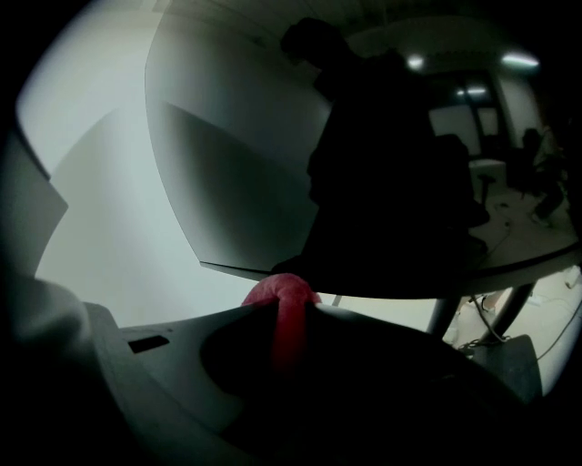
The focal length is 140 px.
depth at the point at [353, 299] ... 108.8 centimetres
